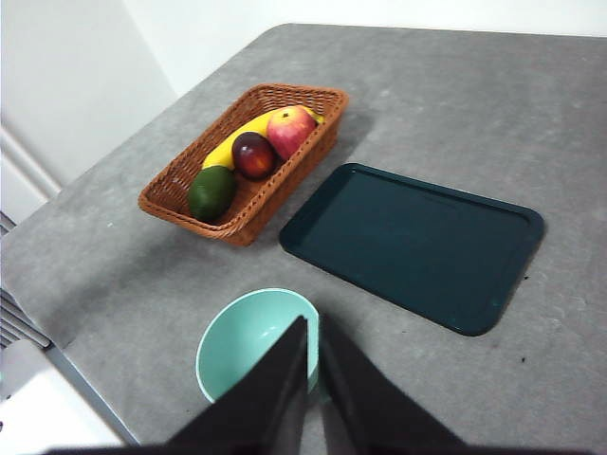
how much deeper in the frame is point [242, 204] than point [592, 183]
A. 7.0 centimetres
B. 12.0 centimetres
B.
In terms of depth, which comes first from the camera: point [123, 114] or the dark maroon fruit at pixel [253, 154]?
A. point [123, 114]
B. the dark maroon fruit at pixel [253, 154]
B.
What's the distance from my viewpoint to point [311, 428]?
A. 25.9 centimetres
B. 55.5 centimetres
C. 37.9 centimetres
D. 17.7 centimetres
C.
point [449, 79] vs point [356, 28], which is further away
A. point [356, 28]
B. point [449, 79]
A.
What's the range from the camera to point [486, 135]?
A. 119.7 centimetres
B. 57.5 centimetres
B.
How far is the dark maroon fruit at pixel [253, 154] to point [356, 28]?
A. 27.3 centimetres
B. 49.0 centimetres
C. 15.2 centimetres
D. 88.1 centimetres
B.
